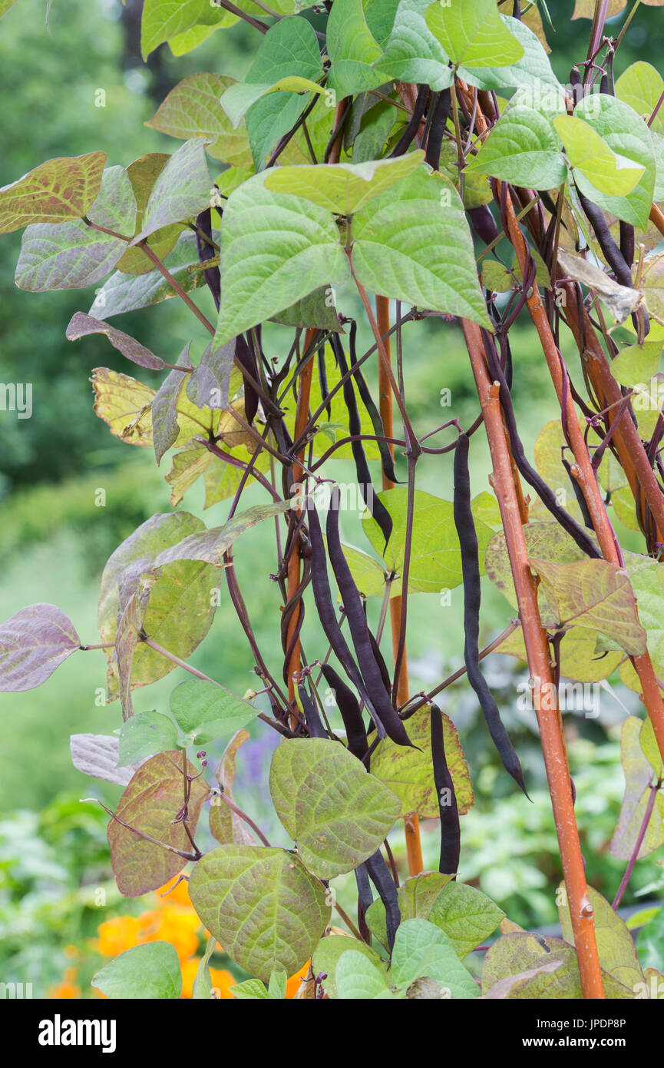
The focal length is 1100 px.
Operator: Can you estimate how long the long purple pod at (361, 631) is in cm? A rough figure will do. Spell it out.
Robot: fifteen centimetres
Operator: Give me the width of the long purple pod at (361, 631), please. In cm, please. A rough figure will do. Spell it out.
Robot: one centimetre
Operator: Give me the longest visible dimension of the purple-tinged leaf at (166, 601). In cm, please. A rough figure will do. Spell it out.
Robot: twelve centimetres
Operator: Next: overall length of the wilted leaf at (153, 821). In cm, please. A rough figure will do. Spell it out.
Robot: nine centimetres
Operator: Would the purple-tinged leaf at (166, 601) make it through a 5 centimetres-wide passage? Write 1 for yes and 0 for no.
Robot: 0
